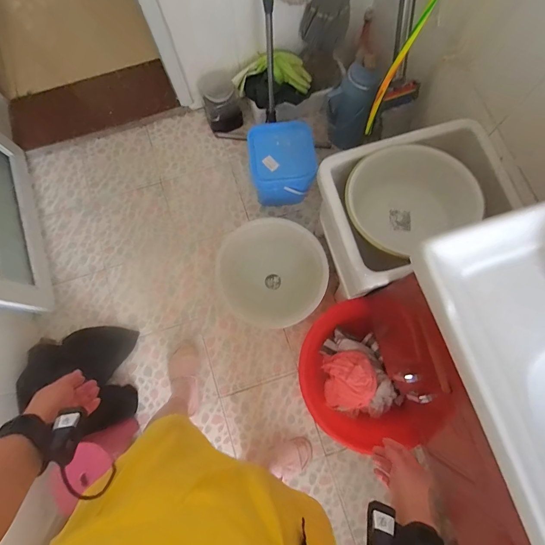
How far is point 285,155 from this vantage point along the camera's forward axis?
47.33 inches

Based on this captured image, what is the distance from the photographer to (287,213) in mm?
1420

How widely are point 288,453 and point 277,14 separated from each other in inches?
64.30

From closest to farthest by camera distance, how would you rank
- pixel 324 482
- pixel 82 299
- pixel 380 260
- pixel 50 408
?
pixel 50 408 < pixel 380 260 < pixel 324 482 < pixel 82 299

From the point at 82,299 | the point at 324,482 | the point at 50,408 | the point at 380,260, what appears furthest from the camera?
the point at 82,299

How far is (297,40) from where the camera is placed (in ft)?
4.546

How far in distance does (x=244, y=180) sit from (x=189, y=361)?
774 mm

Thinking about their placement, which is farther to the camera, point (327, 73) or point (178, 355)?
point (327, 73)

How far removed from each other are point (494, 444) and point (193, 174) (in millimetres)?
1359

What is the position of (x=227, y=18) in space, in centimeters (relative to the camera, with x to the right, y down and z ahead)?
(-16.1, -90.0, 119.5)

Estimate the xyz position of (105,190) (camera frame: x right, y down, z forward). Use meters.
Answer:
(-0.722, -0.356, 1.458)

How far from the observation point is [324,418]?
1.194 metres

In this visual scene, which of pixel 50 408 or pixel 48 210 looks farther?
pixel 48 210

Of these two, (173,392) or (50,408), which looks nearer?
(50,408)

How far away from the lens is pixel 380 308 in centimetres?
121.9

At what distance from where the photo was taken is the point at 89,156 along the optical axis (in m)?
1.492

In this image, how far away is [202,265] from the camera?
1.363 metres

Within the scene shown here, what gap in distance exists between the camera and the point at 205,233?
1.407m

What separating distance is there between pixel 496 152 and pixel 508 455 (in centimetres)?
81.8

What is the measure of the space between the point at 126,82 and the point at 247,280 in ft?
3.610

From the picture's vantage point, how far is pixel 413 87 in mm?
1091

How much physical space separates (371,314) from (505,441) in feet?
2.474

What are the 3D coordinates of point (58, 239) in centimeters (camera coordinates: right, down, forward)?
(-89.8, -14.0, 141.3)
